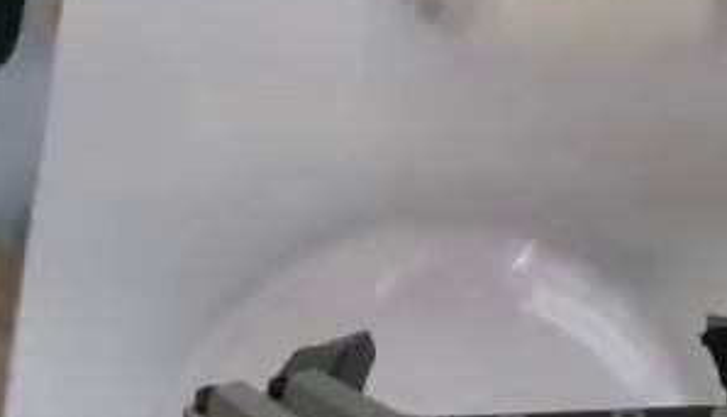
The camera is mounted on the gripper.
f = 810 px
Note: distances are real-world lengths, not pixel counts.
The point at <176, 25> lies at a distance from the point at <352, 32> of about 103 millimeters.
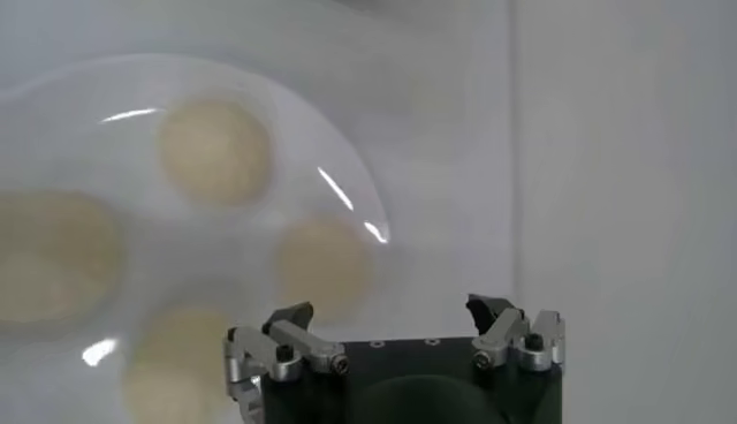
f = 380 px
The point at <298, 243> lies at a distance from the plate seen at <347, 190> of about 69 millimeters.
